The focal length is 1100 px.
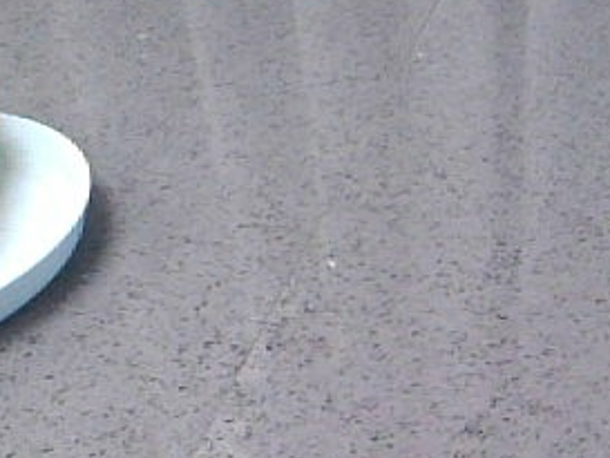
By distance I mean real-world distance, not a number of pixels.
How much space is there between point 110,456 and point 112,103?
0.26 metres

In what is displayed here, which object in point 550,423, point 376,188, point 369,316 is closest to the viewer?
point 550,423

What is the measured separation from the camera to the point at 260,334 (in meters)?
0.40

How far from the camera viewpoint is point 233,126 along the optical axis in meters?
0.54

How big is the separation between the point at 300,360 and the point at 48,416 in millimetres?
85

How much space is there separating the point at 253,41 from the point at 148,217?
185 mm

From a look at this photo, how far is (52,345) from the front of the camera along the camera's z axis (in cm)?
40.2

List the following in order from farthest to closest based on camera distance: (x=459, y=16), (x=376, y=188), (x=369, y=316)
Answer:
(x=459, y=16), (x=376, y=188), (x=369, y=316)

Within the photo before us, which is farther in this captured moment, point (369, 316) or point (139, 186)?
point (139, 186)

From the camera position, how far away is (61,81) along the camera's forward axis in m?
0.60

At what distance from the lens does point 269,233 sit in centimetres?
45.3

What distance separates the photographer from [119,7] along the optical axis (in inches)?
26.71

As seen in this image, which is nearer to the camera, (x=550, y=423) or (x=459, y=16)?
(x=550, y=423)

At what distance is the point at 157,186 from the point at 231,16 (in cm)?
19.4

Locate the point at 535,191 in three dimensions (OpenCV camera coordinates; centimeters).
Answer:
(9.8, -1.6, 46.2)

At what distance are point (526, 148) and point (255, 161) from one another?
0.12 metres

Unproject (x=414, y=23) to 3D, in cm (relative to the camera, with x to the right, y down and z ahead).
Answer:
(6.2, -11.6, 62.9)

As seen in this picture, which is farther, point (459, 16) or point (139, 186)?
point (459, 16)

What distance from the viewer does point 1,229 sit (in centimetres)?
46.7

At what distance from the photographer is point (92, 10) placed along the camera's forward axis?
2.236ft

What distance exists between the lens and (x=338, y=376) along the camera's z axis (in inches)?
14.58

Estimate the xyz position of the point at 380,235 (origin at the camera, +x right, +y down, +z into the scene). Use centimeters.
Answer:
(3.1, 0.3, 44.4)

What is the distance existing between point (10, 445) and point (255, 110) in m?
0.24
